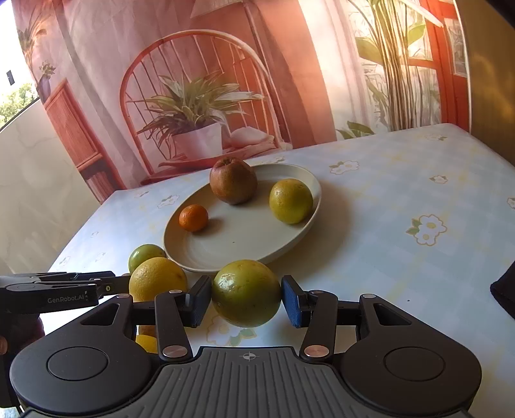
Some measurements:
Q1. A helper must lay a rope straight from the camera to one object. Which requires the longest rope, the large yellow citrus seen at <158, 275> or the brown apple seen at <233, 182>?
A: the brown apple B: the large yellow citrus
A1. A: the brown apple

Q2. Working up from the photo's lower edge, would the brown apple seen at <233, 182> be met later than the large yellow citrus seen at <158, 275>?
A: yes B: no
A2. A: yes

Q3. If a waterline drawn on the image rose steadily from its bottom edge, which of the brown apple seen at <233, 182> or the large yellow citrus seen at <158, 275> would it reach first?
A: the brown apple B: the large yellow citrus
A3. B: the large yellow citrus

